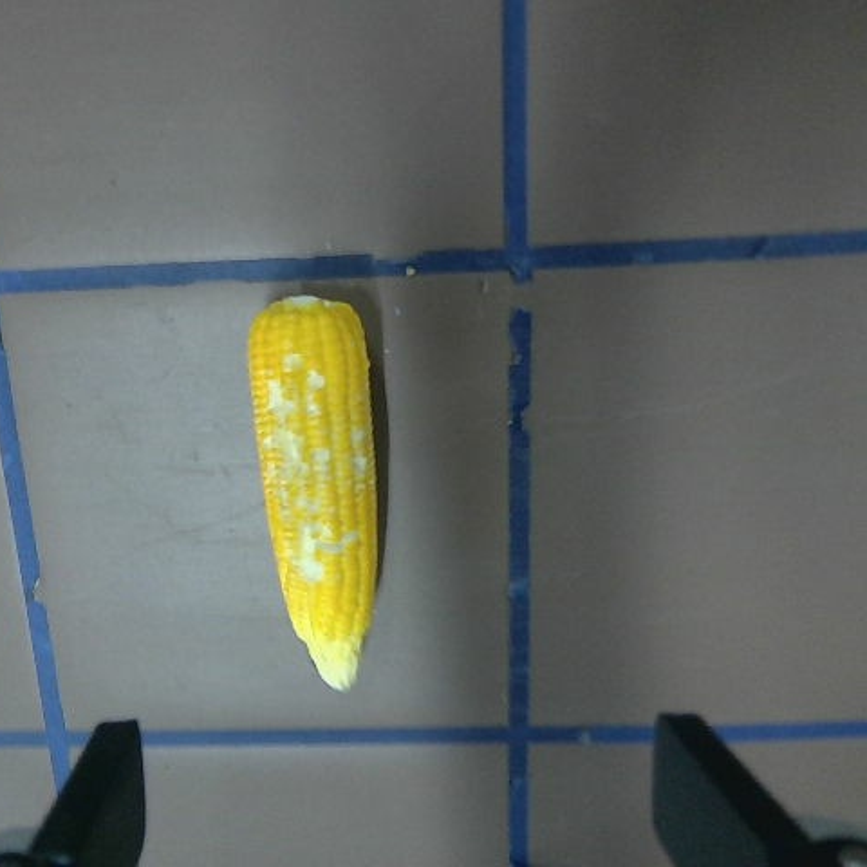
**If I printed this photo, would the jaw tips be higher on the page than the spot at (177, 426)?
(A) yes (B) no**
B

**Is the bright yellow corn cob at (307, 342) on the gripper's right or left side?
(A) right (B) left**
B

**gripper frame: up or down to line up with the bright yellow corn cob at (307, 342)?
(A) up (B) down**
A

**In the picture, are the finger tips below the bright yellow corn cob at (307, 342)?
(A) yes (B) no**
A

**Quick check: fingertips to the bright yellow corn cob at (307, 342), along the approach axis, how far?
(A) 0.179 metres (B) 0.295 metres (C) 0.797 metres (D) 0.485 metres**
A

